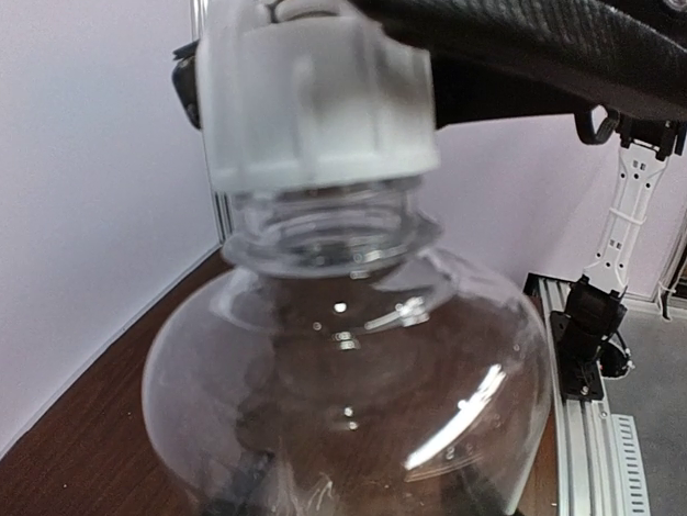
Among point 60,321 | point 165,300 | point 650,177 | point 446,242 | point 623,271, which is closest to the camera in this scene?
point 650,177

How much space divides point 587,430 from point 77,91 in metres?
0.896

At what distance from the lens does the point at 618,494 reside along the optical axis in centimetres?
29.1

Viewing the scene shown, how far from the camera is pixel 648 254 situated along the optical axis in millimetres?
558

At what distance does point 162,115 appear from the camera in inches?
24.87

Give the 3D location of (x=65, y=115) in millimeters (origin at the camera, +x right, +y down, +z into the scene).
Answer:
(-429, -221, 431)

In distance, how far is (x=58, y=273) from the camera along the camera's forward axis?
462 mm

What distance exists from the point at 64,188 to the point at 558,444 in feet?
2.596

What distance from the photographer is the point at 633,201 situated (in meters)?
0.342

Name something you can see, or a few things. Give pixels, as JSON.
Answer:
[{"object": "bottle", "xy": [346, 379]}]

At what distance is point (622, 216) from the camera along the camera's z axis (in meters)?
0.359

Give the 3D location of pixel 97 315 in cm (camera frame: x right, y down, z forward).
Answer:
(-42.9, 9.6, 54.0)

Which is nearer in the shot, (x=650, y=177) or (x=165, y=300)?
(x=650, y=177)

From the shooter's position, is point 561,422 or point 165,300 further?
point 165,300

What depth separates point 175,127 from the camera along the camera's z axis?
670 millimetres

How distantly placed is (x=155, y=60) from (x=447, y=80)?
0.700m

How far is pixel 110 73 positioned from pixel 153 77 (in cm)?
10.2

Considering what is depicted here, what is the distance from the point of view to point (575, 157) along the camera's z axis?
0.559 meters
